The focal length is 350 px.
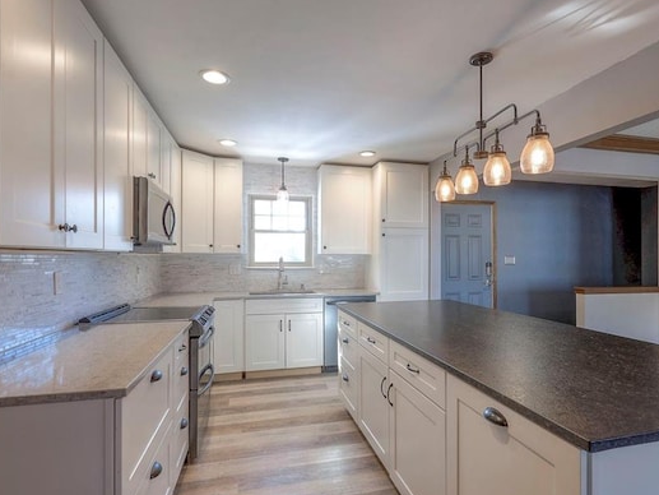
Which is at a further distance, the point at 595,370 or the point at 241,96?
the point at 241,96

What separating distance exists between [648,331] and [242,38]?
5199 millimetres

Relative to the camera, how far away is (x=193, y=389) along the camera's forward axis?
89.6 inches

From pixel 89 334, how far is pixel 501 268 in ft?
15.4

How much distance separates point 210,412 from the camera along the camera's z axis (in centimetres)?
300

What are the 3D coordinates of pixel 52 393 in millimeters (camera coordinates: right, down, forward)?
(-828, 440, 1119)

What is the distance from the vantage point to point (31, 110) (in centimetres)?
117

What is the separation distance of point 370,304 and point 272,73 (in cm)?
178

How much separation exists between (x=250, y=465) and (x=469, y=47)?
2.68 m

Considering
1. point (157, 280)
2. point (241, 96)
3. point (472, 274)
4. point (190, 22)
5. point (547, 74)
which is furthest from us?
point (472, 274)

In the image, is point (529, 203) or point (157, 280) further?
point (529, 203)

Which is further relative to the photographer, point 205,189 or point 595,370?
point 205,189

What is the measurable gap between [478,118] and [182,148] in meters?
2.75

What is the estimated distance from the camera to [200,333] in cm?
230

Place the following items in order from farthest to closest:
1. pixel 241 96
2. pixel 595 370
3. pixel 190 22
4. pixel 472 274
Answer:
1. pixel 472 274
2. pixel 241 96
3. pixel 190 22
4. pixel 595 370

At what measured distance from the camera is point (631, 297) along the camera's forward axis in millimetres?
3926

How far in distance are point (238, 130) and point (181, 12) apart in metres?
1.52

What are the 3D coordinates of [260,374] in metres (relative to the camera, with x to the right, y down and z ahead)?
(-0.72, 1.35, 3.81)

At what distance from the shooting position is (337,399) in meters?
3.17

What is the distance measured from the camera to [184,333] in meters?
2.17

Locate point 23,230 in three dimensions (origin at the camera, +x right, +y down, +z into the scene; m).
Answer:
(-0.91, -0.05, 1.13)

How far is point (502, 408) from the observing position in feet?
3.45

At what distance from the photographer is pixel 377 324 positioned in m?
2.08
